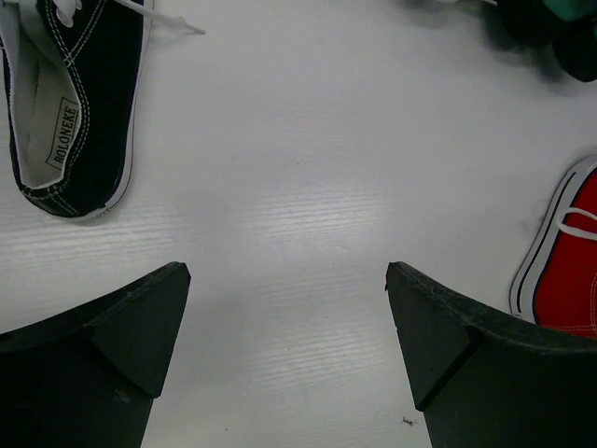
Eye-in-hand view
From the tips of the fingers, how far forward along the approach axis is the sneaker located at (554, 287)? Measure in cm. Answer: 8.6 cm along the approach axis.
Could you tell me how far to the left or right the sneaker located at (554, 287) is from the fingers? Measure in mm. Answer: 239 mm right, roughly.
